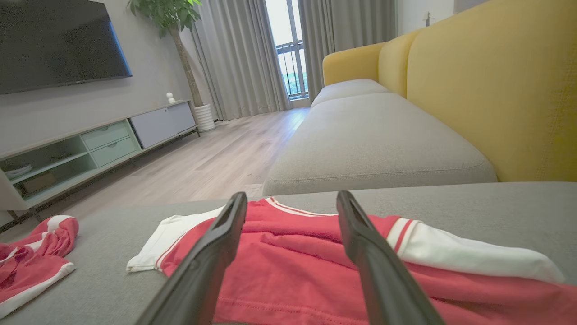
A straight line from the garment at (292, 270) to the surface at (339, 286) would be 4.4 centimeters long.
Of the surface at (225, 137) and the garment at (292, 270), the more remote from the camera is the surface at (225, 137).
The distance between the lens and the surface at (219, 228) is 8.2 centimeters.
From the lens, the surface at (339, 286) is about 18.0 centimeters away.
